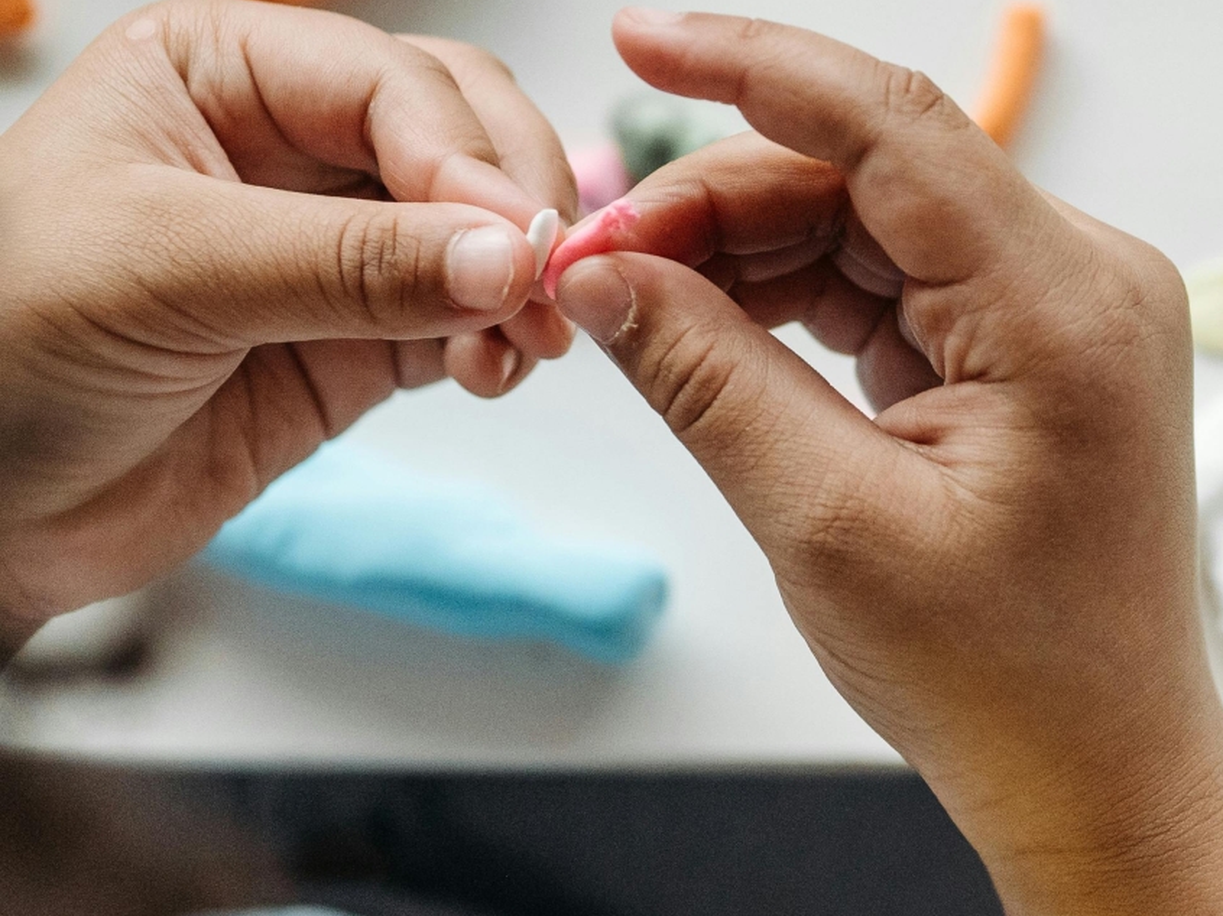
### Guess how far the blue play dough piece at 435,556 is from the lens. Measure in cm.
about 33.5 cm

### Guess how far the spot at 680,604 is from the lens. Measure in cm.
about 33.8 cm

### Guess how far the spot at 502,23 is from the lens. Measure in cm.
about 35.7 cm

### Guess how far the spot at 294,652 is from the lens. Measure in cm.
about 34.6 cm

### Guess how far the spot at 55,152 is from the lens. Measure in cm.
about 28.4 cm

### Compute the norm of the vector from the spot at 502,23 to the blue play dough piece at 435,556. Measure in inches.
about 3.3 in

